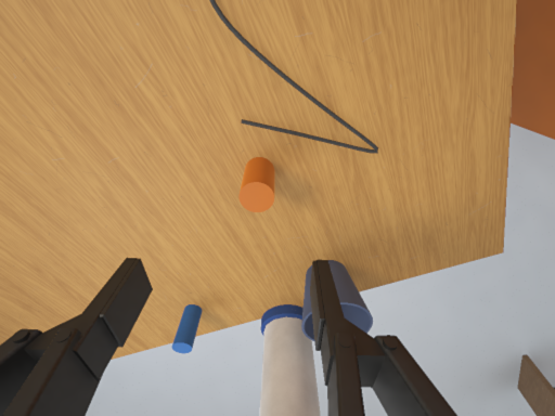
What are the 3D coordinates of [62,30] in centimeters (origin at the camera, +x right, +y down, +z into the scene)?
(-18.7, -15.4, 22.9)

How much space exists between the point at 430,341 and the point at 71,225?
6.883ft

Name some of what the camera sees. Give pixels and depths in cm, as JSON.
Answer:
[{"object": "cylinder", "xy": [257, 185], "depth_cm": 24.6}]

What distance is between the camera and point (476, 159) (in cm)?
29.8

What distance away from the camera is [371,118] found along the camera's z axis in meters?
0.272

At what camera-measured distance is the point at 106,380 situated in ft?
6.610

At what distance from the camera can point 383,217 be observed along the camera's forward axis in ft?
1.120

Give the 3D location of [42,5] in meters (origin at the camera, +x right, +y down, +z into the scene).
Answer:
(-0.196, -0.169, 0.220)

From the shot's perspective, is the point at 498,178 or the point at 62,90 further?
the point at 498,178

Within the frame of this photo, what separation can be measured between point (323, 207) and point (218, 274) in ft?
0.625

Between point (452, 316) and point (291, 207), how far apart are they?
1.777 metres

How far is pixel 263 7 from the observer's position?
0.726 feet

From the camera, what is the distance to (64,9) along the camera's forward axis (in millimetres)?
221

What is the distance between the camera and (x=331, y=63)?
0.802ft

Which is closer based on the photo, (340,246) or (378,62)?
(378,62)

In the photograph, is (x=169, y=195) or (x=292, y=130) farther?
(x=169, y=195)

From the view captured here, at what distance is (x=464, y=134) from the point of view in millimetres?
282

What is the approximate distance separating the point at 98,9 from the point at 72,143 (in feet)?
0.447
